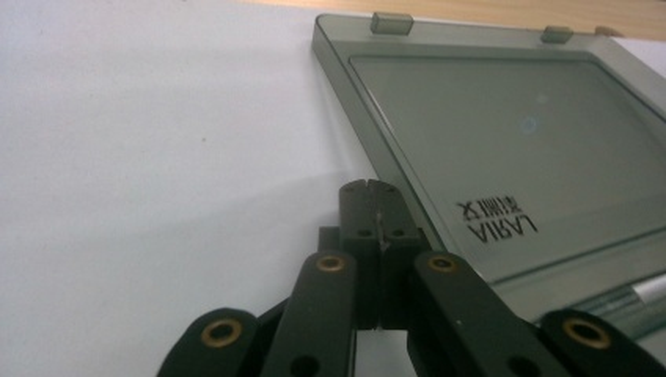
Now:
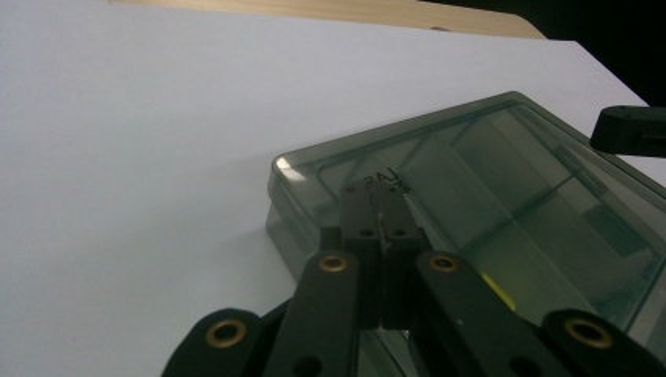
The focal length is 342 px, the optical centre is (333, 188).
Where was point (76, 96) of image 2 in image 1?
[117, 206]
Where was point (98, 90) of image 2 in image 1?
[154, 188]
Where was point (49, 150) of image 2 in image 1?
[60, 343]
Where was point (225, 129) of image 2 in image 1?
hidden
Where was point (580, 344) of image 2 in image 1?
on the gripper
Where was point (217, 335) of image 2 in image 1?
on the gripper
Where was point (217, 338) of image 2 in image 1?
on the gripper
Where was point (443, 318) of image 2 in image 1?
on the gripper
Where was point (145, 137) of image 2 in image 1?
[232, 294]
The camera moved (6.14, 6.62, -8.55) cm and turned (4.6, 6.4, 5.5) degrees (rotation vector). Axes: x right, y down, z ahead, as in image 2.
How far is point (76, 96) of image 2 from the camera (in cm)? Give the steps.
In image 1: (117, 206)
Lens distortion: small
Without the rotation = (117, 206) rotated by (-4.6, -6.4, -5.5) degrees = (61, 261)
Disparity in y = 261 - 96 = 165 px
Pixels from centre = 261 - 188 = 73 px
Depth = (focal length × move down - pixels from centre × move ahead) / disparity = (342 × 6.62 - 73 × (-8.55)) / 165 = (2264.04 - (-624.15)) / 165 = 2888.19 / 165 = 17.5 cm
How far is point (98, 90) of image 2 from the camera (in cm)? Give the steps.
In image 1: (154, 188)
Lens distortion: small
Without the rotation = (154, 188) rotated by (-4.6, -6.4, -5.5) degrees = (103, 237)
Disparity in y = 237 - 90 = 147 px
Pixels from centre = 237 - 188 = 49 px
Depth = (focal length × move down - pixels from centre × move ahead) / disparity = (342 × 6.62 - 49 × (-8.55)) / 147 = (2264.04 - (-418.95)) / 147 = 2682.99 / 147 = 18.3 cm
